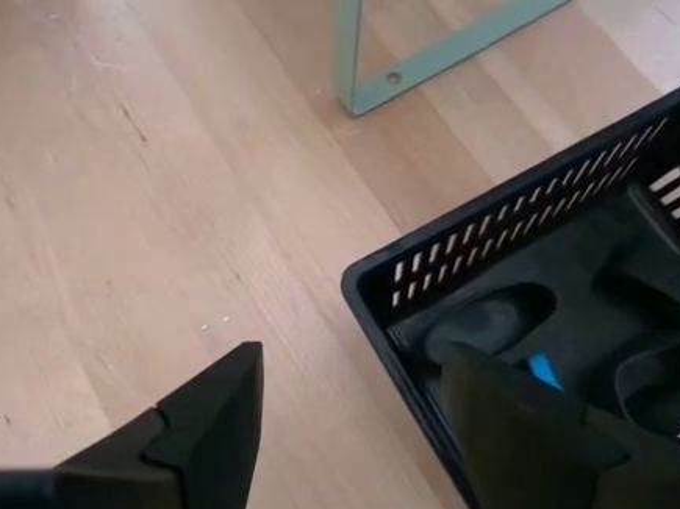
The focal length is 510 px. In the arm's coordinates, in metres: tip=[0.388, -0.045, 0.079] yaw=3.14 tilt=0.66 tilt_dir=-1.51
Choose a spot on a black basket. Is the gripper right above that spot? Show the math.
Black basket: pixel (502, 258)
Where the gripper would land: (350, 397)
Error right in the picture ≈ 0.064 m
Error up in the picture ≈ 0.055 m
Picture right, in the arm's axes = (cos(yaw), sin(yaw)) = (cos(3.14), sin(3.14)) = (-1.000, 0.002)
Picture up, in the arm's axes = (-sin(yaw), cos(yaw)) = (-0.002, -1.000)
Move = error right · picture right + error up · picture up = 0.064 · (-1.000, 0.002) + 0.055 · (-0.002, -1.000) = (-0.064, -0.055) m
Goal = tip + move = (0.388, -0.045) + (-0.064, -0.055) = (0.324, -0.100) m
Distance to move = √((-0.064)² + (-0.055)²) = 0.084 m
Lined up (within 0.02 m)? 0.084 ≥ 0.02, so no
